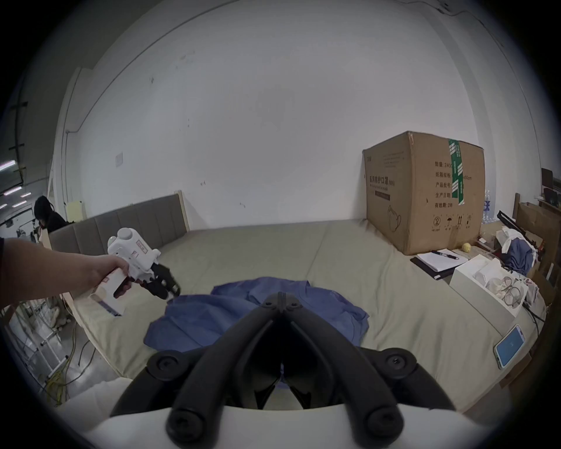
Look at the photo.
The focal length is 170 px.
### Estimate how far from the lens the spot at pixel (337, 281) is.
19.4 in.

### quick check: the spot at pixel (183, 228) or the spot at pixel (379, 262) closer to cam?
The spot at pixel (379, 262).

### Give an estimate of the distance between the spot at pixel (324, 104) and the spot at pixel (379, 262).
42.9 in.

